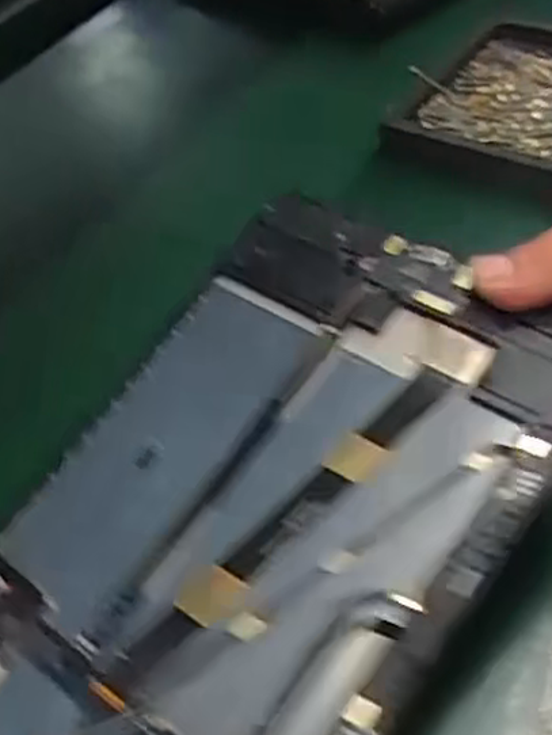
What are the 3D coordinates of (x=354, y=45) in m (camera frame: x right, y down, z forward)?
(0.057, -0.231, 0.661)

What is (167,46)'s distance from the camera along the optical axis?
2.311 ft

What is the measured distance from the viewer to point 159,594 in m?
0.29

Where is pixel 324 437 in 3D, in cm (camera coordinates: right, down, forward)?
(1.7, 2.3, 30.4)

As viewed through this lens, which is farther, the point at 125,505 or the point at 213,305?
the point at 213,305

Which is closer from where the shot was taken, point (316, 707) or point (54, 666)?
point (316, 707)

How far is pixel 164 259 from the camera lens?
50.9cm

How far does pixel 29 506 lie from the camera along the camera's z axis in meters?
0.32

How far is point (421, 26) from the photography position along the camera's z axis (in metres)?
0.67

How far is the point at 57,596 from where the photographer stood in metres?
0.30

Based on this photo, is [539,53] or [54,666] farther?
[539,53]

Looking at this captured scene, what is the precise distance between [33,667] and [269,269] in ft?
0.53

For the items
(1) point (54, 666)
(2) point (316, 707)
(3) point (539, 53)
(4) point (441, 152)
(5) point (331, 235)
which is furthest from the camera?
(3) point (539, 53)

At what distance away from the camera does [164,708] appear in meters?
0.27

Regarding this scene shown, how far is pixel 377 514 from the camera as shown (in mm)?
286

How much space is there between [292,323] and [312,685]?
129mm

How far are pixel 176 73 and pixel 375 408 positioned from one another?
18.58 inches

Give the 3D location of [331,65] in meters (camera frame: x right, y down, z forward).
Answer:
(0.041, -0.222, 0.677)

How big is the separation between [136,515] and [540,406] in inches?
5.43

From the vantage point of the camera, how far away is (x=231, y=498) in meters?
0.30

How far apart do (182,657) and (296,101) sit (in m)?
0.51

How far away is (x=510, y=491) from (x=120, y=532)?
0.13m

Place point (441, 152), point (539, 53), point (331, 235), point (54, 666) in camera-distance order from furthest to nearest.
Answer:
point (539, 53) > point (441, 152) > point (331, 235) > point (54, 666)
